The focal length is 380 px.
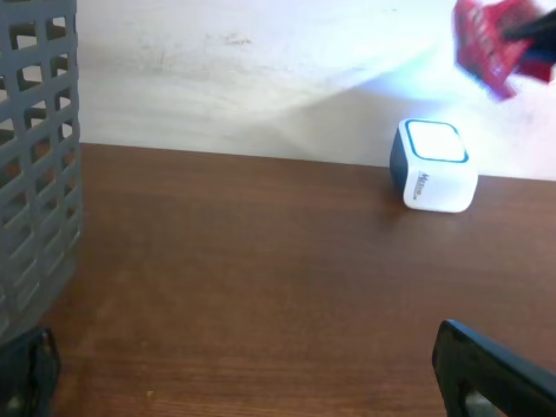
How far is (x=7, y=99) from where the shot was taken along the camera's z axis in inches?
7.82

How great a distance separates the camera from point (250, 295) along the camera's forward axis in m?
0.353

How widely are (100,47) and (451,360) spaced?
2.019 feet

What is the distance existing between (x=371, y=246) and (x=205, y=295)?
200mm

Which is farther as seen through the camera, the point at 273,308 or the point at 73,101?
the point at 273,308

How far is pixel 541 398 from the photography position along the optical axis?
0.066 m

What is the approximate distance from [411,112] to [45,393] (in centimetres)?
61.6

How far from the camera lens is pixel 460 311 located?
36.8 centimetres

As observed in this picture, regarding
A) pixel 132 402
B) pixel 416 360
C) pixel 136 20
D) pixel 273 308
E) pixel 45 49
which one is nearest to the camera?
pixel 45 49

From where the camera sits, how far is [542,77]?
1.304 ft

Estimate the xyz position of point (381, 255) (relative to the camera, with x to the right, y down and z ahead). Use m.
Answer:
(0.113, 0.052, 0.430)

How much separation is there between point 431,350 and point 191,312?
20.3 cm

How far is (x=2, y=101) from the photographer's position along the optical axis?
0.640ft

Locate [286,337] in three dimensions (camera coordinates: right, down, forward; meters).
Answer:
(0.006, 0.106, 0.317)

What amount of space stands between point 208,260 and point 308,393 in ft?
0.551

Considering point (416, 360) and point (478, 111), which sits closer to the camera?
point (416, 360)

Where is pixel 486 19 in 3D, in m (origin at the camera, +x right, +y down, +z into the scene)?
(0.204, -0.185, 0.389)

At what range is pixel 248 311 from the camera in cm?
33.7

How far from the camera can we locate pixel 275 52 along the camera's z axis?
561mm

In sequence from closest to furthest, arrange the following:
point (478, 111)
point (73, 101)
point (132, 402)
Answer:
point (132, 402) → point (73, 101) → point (478, 111)

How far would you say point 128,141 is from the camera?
0.621 metres

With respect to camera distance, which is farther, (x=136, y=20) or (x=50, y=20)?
(x=136, y=20)

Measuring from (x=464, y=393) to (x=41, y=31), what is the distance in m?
0.274
